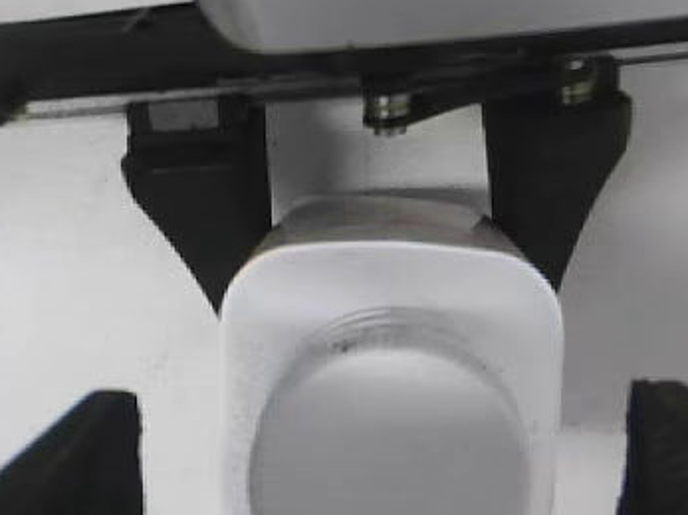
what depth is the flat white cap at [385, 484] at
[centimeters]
12.8 cm
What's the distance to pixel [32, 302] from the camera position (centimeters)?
25.6 cm
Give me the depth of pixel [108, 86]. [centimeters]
18.0 cm
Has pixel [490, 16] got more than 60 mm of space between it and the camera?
Yes
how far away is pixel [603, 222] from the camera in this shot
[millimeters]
239 mm
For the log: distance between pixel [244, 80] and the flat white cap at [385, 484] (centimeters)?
8.6 cm
